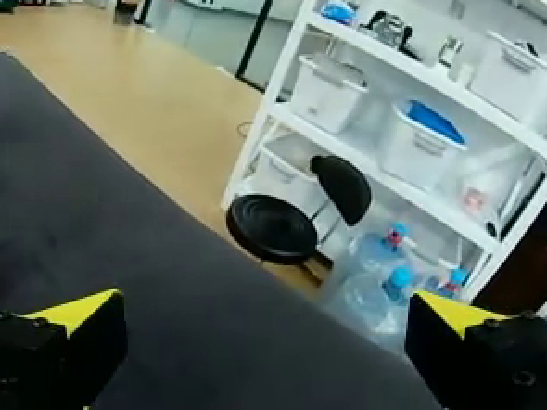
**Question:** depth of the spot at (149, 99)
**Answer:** 253.8 cm

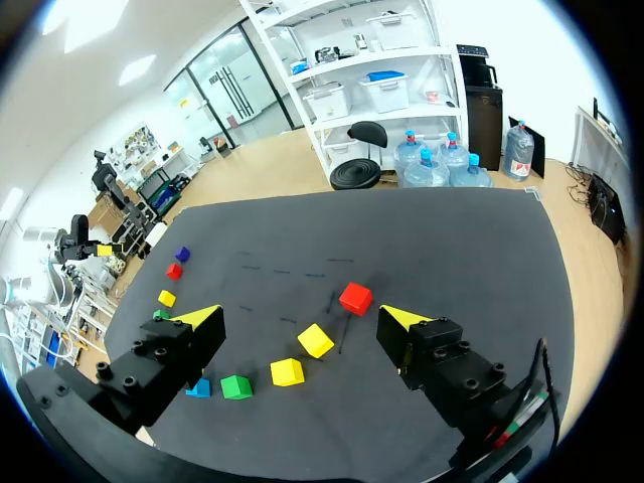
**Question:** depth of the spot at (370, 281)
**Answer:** 29.6 cm

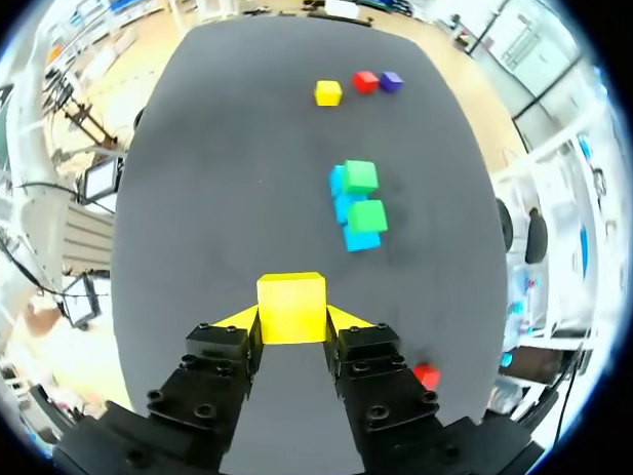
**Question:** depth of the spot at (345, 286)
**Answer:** 24.7 cm

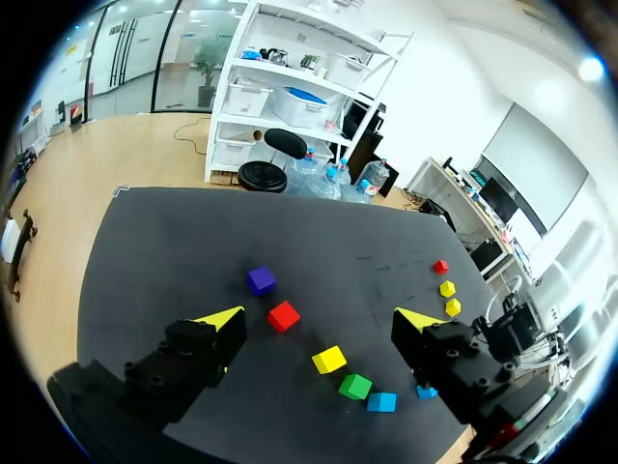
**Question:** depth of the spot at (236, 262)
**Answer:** 30.0 cm

